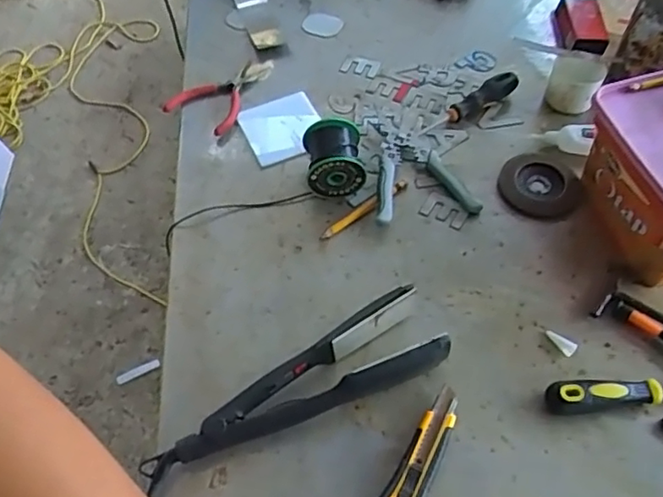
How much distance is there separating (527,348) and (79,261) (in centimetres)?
131.0

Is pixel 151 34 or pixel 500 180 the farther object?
pixel 151 34

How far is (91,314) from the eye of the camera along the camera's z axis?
153.3 centimetres

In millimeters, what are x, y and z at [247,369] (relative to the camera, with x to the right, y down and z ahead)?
(-87, 125, 623)

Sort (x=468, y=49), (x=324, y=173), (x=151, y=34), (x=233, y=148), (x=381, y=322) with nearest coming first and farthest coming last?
(x=381, y=322) < (x=324, y=173) < (x=233, y=148) < (x=468, y=49) < (x=151, y=34)

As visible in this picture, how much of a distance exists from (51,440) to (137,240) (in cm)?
139.1

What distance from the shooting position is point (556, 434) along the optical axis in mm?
579

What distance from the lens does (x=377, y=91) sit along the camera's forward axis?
0.863 meters

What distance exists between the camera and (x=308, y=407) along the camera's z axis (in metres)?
0.568

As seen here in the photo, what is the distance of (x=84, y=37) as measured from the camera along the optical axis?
214.6 cm

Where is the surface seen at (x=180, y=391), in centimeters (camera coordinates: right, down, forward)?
(-15.1, 14.3, 60.6)

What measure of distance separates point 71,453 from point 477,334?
0.435 metres

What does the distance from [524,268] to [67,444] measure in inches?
20.34

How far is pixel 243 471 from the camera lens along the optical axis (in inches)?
22.34

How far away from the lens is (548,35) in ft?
3.159

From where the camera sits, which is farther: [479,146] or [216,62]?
[216,62]

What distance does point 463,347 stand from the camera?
2.073 feet

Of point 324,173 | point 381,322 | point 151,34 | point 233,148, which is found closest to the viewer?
point 381,322

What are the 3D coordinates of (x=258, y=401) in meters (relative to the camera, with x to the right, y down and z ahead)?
(-0.070, 0.146, 0.578)

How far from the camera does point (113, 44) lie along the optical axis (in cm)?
212.5

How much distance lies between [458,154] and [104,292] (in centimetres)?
110.7

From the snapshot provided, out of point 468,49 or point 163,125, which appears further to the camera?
point 163,125

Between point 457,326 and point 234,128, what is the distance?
15.68 inches
